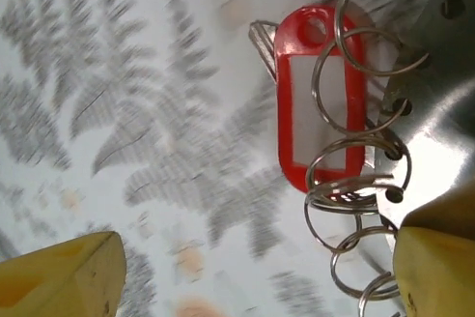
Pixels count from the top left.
Tool tip up/down in camera frame to the red-tagged key: up
lateral correction for the red-tagged key: 1 centimeter to the right
forward gap from the gripper tips along the gripper's axis to the red-tagged key: 2 centimeters
